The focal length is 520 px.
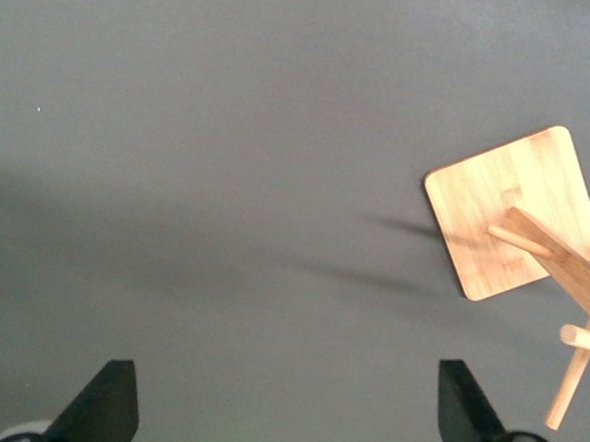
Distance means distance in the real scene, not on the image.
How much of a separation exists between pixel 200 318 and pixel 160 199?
15.3 cm

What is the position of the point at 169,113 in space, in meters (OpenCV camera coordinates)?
(-0.138, -0.119, 0.568)

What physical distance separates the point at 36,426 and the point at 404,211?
54.9 centimetres

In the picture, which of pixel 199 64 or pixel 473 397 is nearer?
pixel 473 397

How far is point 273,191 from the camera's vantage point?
58.0cm

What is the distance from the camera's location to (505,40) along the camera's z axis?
517 mm

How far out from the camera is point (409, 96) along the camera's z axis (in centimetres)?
54.0

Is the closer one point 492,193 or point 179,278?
point 492,193

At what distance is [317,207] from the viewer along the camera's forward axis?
581 mm

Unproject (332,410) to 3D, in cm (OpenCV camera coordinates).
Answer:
(4.7, 23.5, 64.8)

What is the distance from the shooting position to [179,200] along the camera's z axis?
1.946 feet

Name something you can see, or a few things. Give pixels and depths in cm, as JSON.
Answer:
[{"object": "rack", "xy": [574, 262], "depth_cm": 39.3}]

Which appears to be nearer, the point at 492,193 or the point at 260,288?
the point at 492,193

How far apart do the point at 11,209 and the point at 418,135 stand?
47.9 cm

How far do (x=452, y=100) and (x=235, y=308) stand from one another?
1.125 feet

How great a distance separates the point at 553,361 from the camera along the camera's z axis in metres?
0.606

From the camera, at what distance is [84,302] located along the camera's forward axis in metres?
0.638

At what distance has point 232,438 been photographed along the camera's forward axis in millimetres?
671
